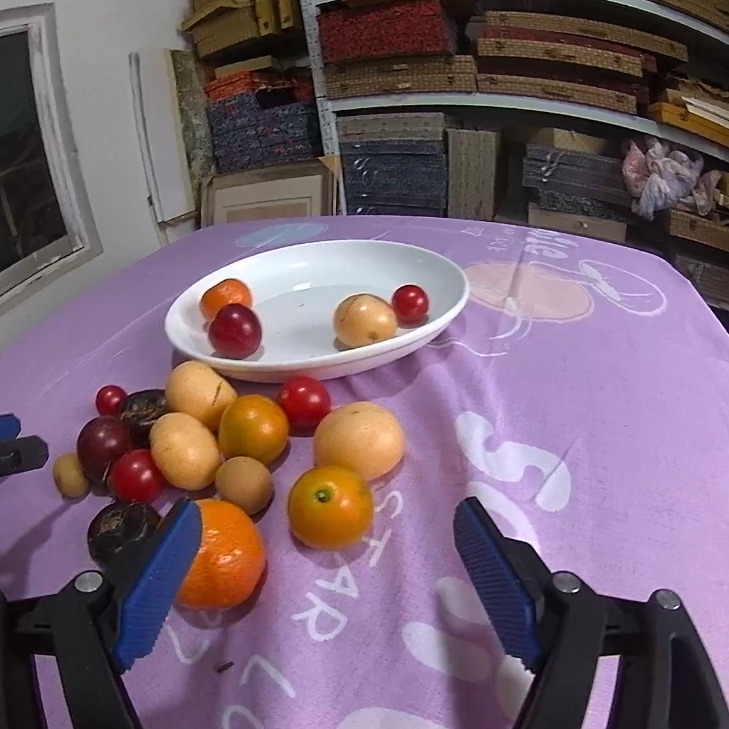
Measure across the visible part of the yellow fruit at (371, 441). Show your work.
True size: about 4.6 cm
Edge pixels: (317, 426), (403, 451)
Apparent size = sqrt((403 - 317)^2 + (451 - 426)^2) = 90 px
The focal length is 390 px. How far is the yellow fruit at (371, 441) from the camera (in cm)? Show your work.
Distance = focal length * true size / apparent size = 390 * 4.6 / 90 = 19.9 cm
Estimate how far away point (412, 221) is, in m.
0.62
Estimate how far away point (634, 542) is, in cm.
14.1
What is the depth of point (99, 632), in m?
0.06
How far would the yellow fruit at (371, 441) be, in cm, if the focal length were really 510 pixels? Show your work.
Distance = focal length * true size / apparent size = 510 * 4.6 / 90 = 26.1 cm
